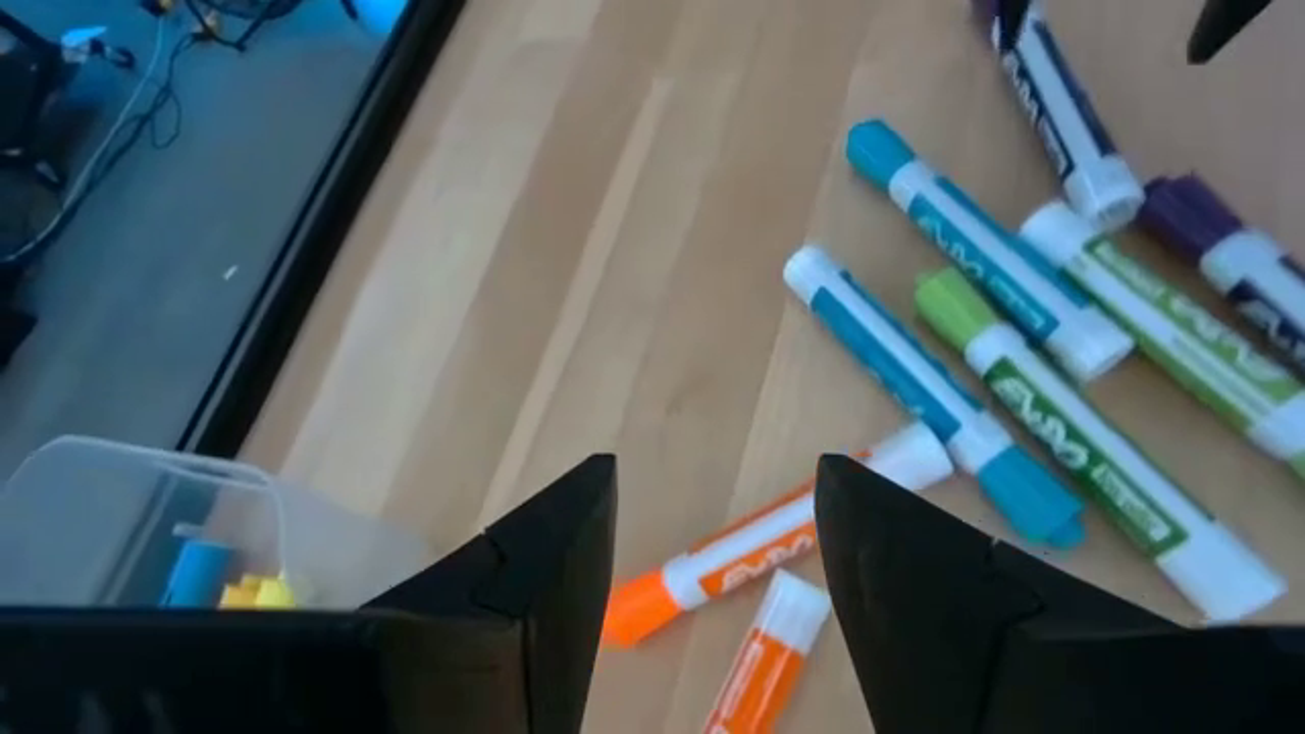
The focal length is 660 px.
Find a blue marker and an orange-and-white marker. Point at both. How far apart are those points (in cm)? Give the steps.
Blue marker: pixel (1040, 508), depth: about 17.6 cm
Orange-and-white marker: pixel (786, 624), depth: about 19.1 cm
Gap in the image plane: about 7.5 cm
Depth gap = 19.1 - 17.6 = 1.5 cm
Straight-line distance = sqrt(gap in the image plane^2 + depth gap^2) = sqrt(7.5^2 + 1.5^2) = 7.6 cm
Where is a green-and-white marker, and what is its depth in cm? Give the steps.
Location: (1204, 353)
Opposite edges: (1156, 359), (1198, 307)
Size in the image = sqrt((1198 - 1156)^2 + (359 - 307)^2) = 67 px
Actual size: about 1.8 cm
Distance from the camera = focal length * actual size / size in the image = 660 * 1.8 / 67 = 17.7 cm
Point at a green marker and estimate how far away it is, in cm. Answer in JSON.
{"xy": [1212, 567], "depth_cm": 16.0}
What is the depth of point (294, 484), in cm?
29.5
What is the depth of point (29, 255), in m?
2.380
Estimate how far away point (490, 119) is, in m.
0.343
